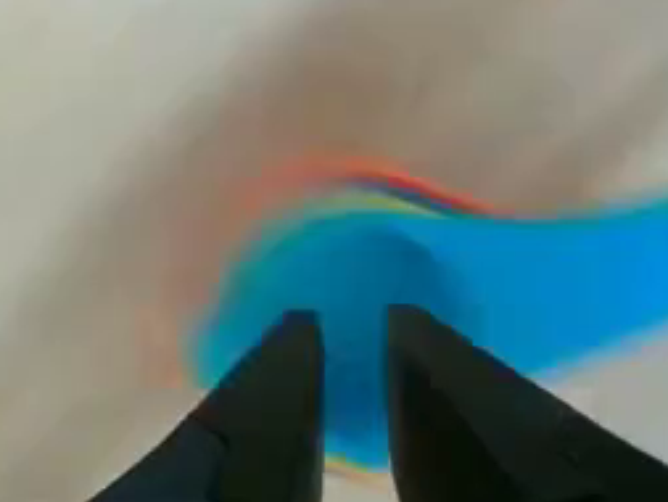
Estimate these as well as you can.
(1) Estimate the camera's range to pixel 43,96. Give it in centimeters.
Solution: Maybe 26.4 cm.
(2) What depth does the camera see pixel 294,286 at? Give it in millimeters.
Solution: It's roughly 216 mm from the lens.
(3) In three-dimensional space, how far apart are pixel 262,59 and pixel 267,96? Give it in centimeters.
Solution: 1.2 cm or so.
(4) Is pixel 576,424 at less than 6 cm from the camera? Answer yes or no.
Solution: no
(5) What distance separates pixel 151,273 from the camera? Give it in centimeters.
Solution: The depth is 28.4 cm.
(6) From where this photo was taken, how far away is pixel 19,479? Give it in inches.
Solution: Pixel 19,479 sits about 11.8 in away.
